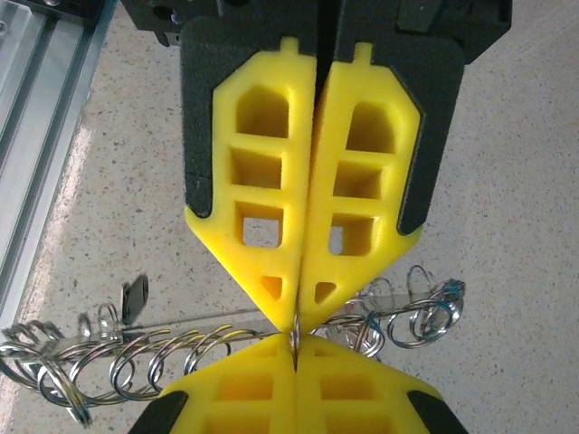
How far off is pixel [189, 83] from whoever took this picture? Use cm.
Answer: ~6.8 cm
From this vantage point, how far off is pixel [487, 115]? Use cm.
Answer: ~45.5 cm
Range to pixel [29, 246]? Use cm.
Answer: ~26.7 cm
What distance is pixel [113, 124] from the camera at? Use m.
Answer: ~0.308 m
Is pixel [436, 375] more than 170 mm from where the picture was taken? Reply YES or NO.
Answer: YES
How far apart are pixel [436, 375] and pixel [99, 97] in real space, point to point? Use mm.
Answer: ~409 mm
